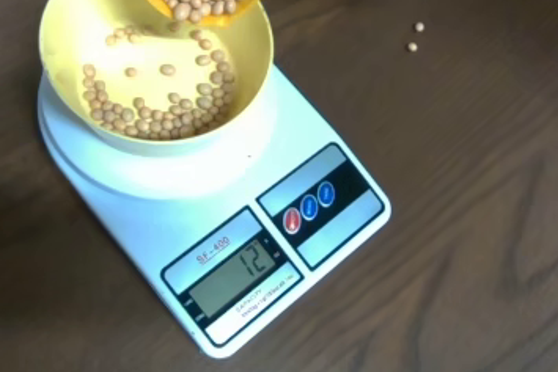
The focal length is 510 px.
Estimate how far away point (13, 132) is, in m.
0.323
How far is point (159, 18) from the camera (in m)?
0.303
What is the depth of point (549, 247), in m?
0.348
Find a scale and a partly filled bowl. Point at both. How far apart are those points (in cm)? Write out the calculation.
Scale: at (129, 204), depth ≈ 29.6 cm
Partly filled bowl: at (66, 32), depth ≈ 27.1 cm
Gap across the image ≈ 9.6 cm
Depth gap = 29.6 − 27.1 = 2.5 cm
Total distance = √(gap across the image² + depth gap²) = √(9.6² + 2.5²) = 9.9 cm
